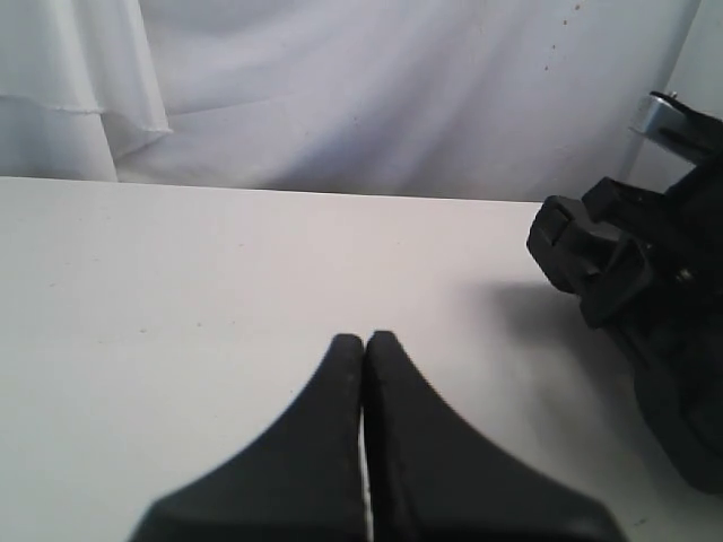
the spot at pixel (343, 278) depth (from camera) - 0.532 metres.
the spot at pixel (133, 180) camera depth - 0.888 metres.
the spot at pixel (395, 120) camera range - 0.855 metres.
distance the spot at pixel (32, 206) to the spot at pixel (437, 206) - 0.474 metres.
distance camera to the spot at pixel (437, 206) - 0.693 metres.
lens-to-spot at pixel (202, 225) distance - 0.618 metres.
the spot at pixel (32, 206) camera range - 0.640 metres.
